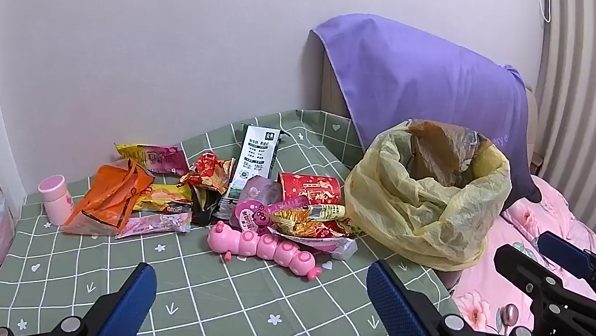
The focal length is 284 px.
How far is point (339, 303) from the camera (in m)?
0.294
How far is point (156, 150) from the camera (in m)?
0.433
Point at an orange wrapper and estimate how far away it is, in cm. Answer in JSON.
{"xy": [111, 195], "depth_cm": 36.9}
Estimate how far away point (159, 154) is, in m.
0.442
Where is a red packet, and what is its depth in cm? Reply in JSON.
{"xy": [311, 190], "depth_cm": 38.4}
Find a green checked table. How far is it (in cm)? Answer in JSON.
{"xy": [217, 325], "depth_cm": 26.7}
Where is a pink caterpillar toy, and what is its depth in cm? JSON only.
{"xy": [263, 250], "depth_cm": 33.9}
